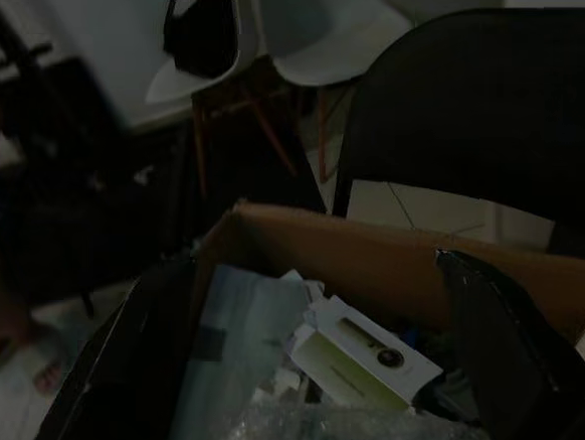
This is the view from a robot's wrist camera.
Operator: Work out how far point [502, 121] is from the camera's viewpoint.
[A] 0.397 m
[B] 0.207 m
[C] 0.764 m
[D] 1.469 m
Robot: [A] 0.397 m
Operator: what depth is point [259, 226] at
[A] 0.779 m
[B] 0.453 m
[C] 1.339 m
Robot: [B] 0.453 m
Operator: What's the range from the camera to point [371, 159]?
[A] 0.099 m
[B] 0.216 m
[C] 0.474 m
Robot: [C] 0.474 m
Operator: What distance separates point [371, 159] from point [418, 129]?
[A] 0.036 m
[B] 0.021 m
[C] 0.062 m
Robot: [C] 0.062 m
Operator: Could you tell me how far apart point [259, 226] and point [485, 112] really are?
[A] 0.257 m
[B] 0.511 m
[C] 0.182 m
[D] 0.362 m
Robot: [A] 0.257 m
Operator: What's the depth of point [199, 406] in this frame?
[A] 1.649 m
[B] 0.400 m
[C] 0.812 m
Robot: [B] 0.400 m
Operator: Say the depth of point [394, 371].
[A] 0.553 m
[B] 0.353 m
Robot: [B] 0.353 m
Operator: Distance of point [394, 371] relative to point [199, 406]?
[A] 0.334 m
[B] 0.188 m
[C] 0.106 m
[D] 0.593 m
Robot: [B] 0.188 m
